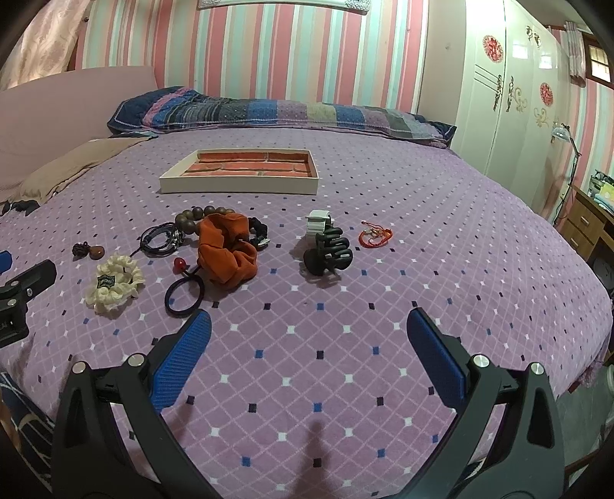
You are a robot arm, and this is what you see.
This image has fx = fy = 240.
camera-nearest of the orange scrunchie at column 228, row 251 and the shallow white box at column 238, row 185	the orange scrunchie
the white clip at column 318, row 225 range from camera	0.27 m
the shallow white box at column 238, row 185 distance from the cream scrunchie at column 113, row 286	0.30 m
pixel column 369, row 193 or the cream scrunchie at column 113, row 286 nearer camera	the cream scrunchie at column 113, row 286
